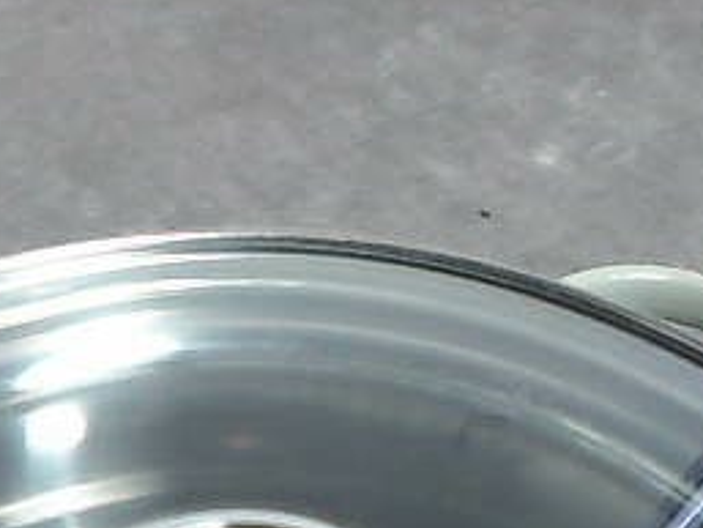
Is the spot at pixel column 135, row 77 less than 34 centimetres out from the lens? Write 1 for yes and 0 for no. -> 0
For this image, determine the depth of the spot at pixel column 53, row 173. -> 44.8 centimetres.
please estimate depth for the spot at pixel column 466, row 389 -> 18.3 centimetres.
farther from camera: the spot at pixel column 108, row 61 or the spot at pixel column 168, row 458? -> The spot at pixel column 108, row 61.
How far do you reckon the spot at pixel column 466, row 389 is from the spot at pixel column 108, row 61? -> 34.7 centimetres.
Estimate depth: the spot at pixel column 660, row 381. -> 18.1 centimetres.
